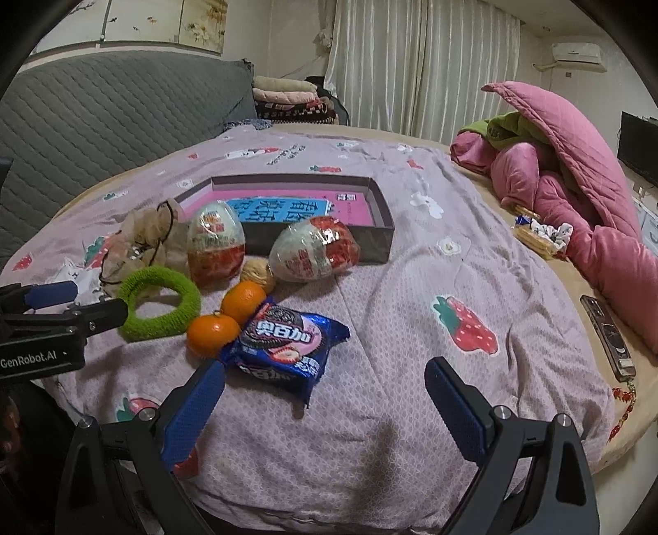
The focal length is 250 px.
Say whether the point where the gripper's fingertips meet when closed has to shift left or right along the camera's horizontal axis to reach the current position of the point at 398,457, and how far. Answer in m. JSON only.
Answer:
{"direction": "right", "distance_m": 0.040}

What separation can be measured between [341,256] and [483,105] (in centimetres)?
318.2

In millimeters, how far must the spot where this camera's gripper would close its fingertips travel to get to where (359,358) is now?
44

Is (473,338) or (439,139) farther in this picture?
(439,139)

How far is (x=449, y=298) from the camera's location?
0.681ft

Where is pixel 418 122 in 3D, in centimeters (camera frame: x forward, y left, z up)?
(220.6, -100.4, 182.3)

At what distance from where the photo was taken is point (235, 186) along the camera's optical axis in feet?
1.379

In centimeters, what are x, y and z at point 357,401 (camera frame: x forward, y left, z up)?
(14.0, -1.8, -6.8)

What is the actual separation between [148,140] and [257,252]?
0.961m

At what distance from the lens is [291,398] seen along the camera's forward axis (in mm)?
140

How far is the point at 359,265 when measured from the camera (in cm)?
24.9

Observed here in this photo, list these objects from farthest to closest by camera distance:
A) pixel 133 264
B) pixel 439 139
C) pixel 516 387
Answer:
pixel 439 139
pixel 133 264
pixel 516 387

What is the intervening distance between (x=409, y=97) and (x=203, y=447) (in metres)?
3.024

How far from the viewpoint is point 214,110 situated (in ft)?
3.526

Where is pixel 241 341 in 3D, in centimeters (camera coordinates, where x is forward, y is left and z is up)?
(14.3, 5.1, -3.2)

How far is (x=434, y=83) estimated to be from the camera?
185.3 centimetres

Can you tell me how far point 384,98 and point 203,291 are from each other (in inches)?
113.96

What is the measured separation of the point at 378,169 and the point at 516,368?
561 millimetres

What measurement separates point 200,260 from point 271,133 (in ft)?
3.356

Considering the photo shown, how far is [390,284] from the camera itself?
21.5cm

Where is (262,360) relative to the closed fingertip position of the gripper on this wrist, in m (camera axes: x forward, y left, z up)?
(0.004, 0.037, -0.004)

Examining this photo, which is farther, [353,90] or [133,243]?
[353,90]

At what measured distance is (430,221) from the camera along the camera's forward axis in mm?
353

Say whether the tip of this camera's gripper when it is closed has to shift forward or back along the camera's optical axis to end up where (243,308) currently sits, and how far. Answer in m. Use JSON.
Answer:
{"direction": "forward", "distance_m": 0.045}

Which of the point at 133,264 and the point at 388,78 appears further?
the point at 388,78

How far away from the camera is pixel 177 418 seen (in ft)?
0.210

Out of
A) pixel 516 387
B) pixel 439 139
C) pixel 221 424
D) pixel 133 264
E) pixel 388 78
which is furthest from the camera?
pixel 439 139
